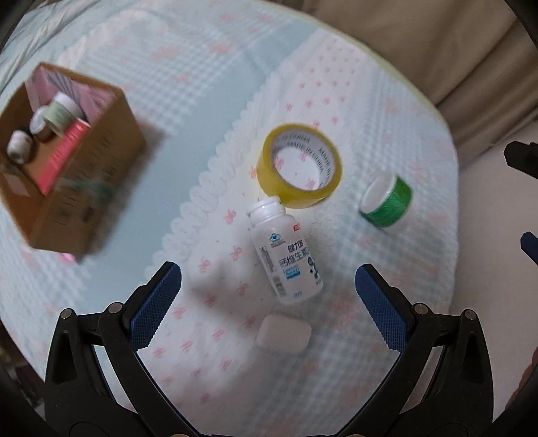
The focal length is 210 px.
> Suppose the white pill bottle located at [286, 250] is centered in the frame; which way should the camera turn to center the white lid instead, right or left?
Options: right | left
right
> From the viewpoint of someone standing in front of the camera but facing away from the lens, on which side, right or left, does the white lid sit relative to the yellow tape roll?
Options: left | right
right
